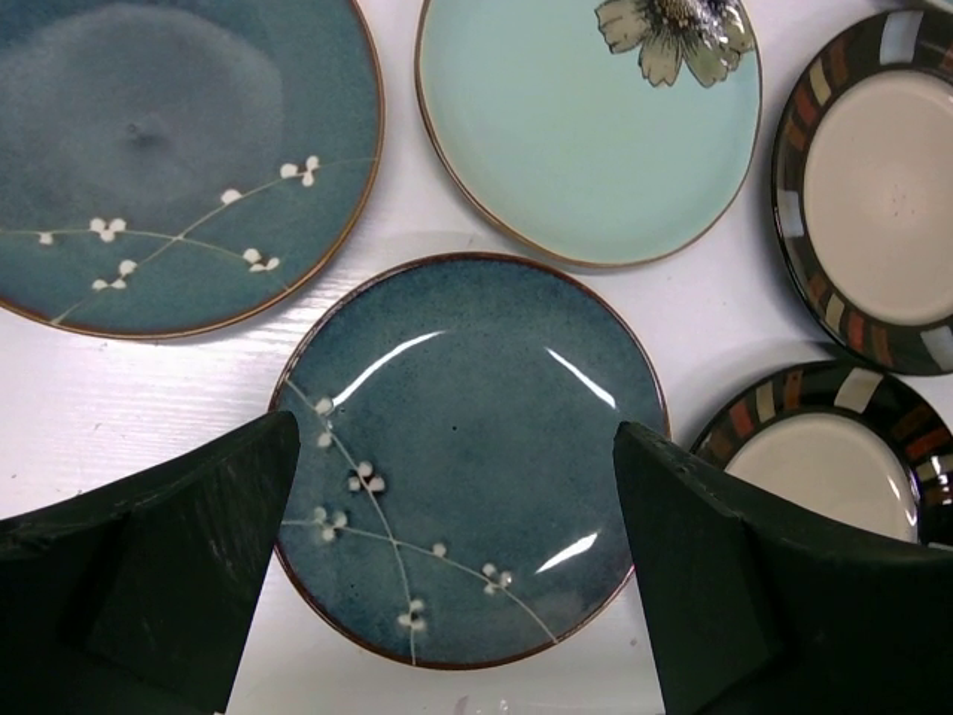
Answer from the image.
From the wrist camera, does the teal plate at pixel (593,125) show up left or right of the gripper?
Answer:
right
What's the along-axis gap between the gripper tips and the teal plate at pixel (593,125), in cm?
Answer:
22.4 cm
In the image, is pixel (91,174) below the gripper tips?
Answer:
no
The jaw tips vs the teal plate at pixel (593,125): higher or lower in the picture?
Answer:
lower
